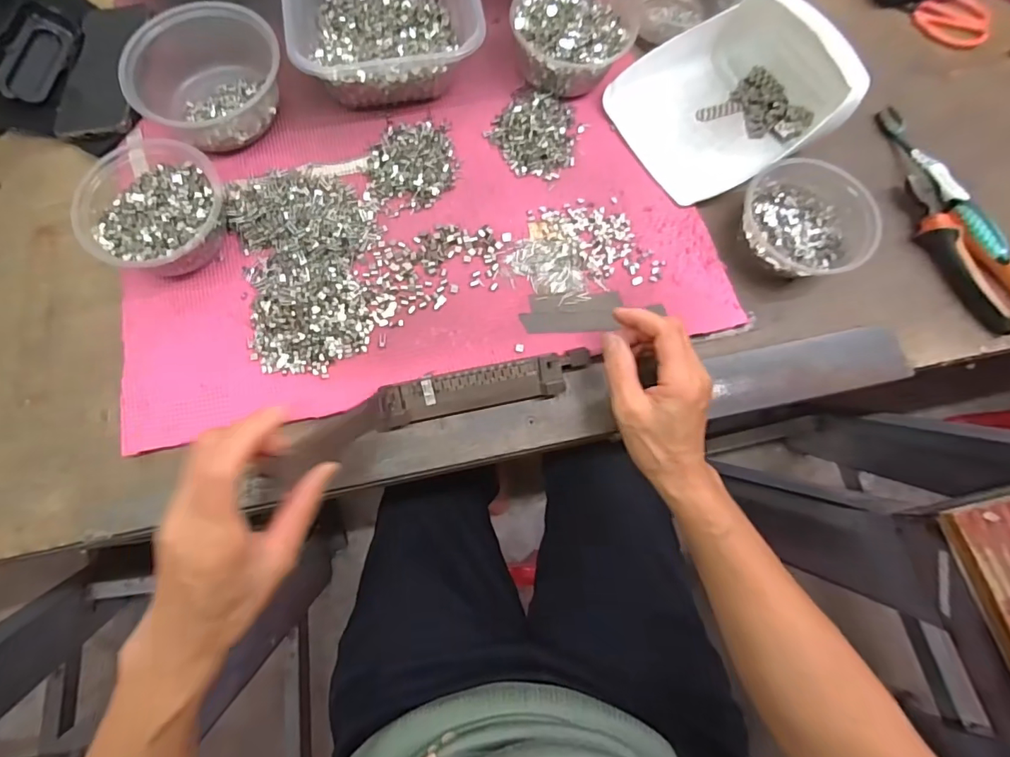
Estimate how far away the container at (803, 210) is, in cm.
44.0
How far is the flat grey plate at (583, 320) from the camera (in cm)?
43.8
